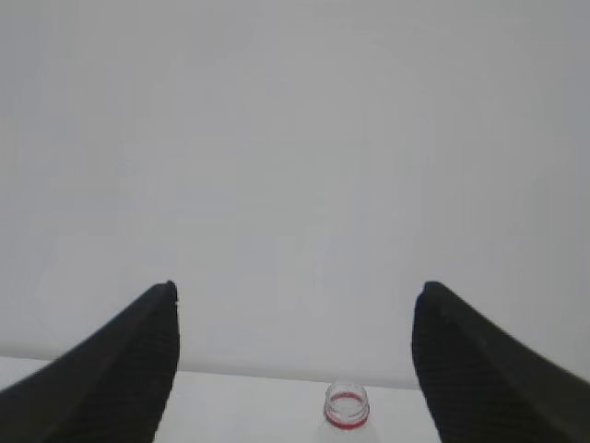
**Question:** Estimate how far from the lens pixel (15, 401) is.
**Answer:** 68 mm

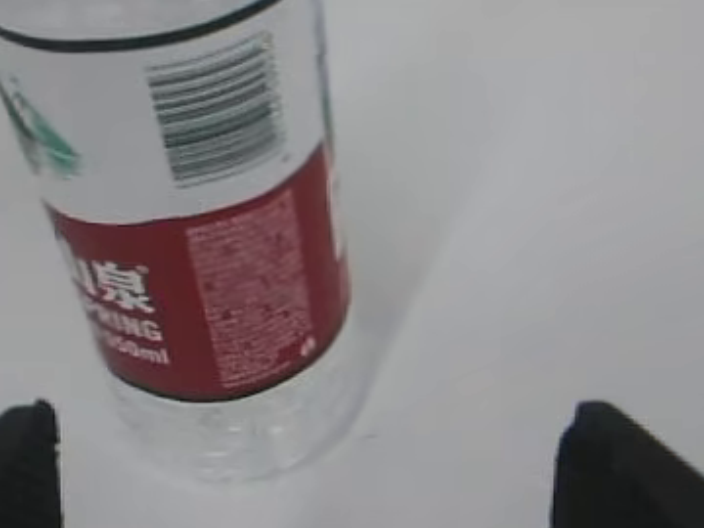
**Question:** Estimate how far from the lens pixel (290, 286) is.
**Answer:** 190 mm

